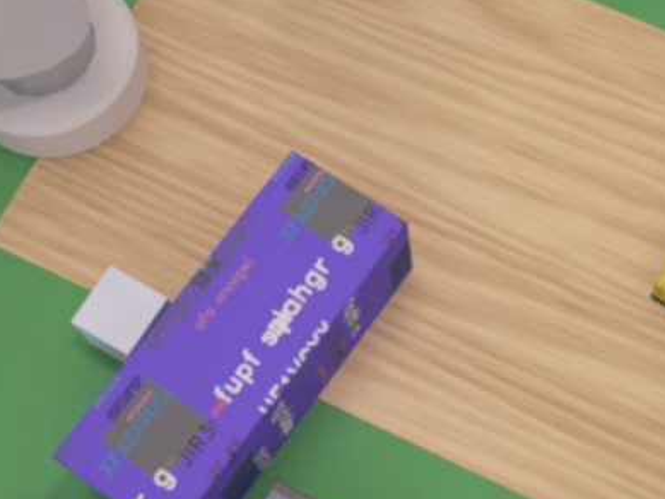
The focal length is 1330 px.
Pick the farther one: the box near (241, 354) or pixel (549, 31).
pixel (549, 31)

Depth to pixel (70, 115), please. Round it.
76 centimetres

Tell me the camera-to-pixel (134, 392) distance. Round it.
66 centimetres

